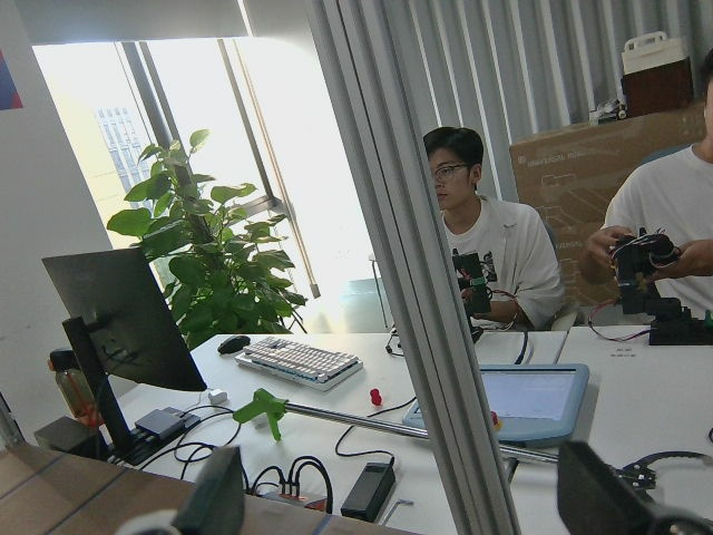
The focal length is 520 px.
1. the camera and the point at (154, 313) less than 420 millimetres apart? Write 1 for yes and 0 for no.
0
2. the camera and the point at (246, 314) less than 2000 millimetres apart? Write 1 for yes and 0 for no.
0
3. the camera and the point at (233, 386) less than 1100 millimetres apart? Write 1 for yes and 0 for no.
0
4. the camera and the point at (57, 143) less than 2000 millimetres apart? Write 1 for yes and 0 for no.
0
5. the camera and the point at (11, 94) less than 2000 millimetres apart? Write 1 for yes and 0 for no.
0
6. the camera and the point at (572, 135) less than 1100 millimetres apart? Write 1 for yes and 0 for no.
0
